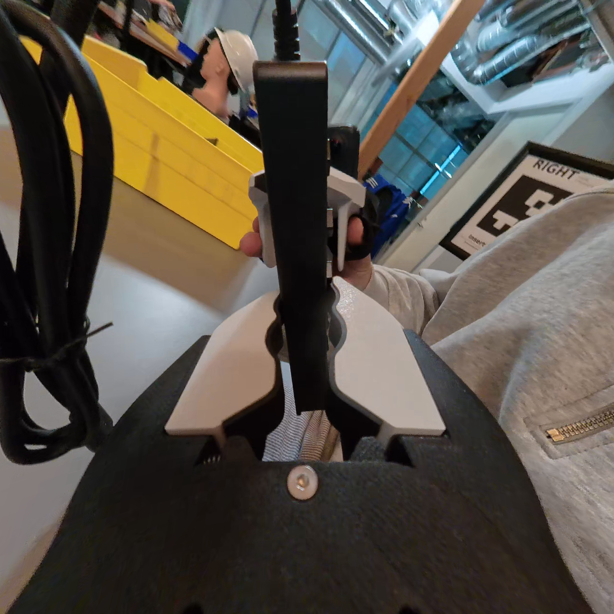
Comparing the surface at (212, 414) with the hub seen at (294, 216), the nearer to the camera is the surface at (212, 414).
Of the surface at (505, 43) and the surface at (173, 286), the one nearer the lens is the surface at (173, 286).
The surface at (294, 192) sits 9 cm from the camera.
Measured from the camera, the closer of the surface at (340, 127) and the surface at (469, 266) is the surface at (340, 127).
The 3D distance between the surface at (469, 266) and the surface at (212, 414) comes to 36 cm.
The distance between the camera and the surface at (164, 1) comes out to 325 cm.
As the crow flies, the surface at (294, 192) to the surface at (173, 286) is 20 cm.
